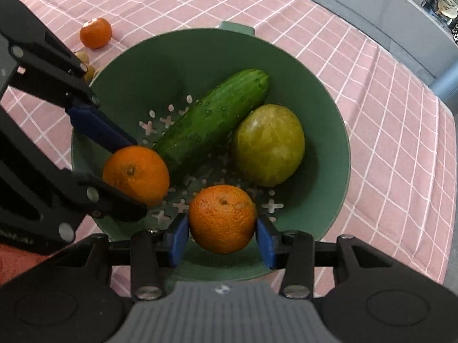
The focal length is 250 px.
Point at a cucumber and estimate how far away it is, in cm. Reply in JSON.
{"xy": [185, 145], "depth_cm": 19.2}
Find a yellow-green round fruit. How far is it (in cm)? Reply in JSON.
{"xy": [269, 142], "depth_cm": 18.7}
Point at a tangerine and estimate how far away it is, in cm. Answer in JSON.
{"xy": [222, 213], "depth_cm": 13.9}
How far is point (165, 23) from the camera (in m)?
0.309
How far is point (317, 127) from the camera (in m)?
0.200
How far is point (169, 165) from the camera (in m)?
0.191
